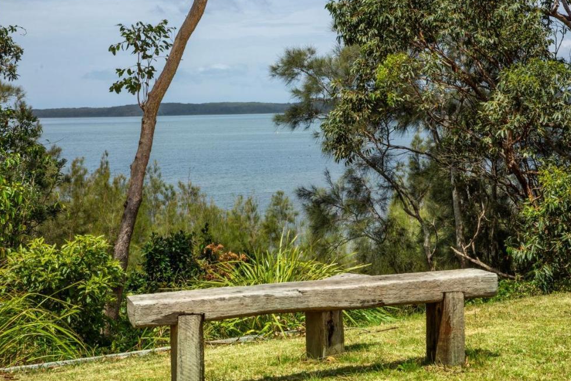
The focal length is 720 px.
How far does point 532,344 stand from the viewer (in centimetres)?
543

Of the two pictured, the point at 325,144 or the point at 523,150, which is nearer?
the point at 523,150

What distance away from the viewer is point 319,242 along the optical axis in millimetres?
14547

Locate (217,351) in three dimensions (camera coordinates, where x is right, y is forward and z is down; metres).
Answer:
(-0.61, 6.47, 1.44)

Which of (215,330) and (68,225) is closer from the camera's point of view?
(215,330)

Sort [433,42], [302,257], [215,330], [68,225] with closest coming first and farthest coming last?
[215,330]
[302,257]
[433,42]
[68,225]

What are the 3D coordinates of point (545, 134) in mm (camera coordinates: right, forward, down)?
(3782, 10325, -811)

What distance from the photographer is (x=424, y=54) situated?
1096 cm

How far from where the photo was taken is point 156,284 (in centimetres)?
951

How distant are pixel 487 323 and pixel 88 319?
390cm

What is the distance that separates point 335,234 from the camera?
14715 mm

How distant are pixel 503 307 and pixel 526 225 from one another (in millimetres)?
2225

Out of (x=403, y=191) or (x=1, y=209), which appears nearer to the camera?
(x=1, y=209)

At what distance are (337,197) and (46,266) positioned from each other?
8317mm

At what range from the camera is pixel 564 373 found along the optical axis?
4.54m

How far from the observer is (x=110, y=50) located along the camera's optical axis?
31.4 feet

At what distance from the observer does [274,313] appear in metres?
4.31

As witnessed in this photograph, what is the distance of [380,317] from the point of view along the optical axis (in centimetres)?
814

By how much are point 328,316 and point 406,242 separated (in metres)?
9.72

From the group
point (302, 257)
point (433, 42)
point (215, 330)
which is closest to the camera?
point (215, 330)

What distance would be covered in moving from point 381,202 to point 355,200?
2.02 ft

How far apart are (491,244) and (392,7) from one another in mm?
4985

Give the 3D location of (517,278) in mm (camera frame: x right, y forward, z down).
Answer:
(3503, 10771, 1333)
